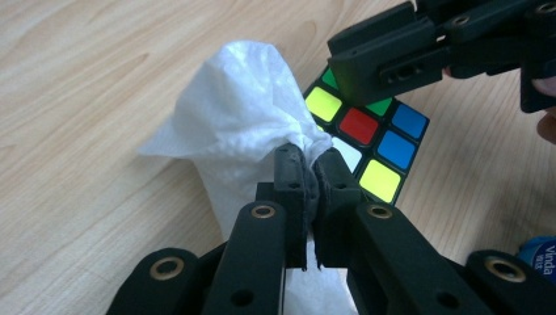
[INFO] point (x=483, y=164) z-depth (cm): 20.0
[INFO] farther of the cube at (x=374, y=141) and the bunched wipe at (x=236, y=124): cube
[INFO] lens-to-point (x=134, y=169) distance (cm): 15.5
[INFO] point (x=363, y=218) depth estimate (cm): 6.3
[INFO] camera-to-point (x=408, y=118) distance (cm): 13.0
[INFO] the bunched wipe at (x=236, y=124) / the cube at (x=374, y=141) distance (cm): 6.4
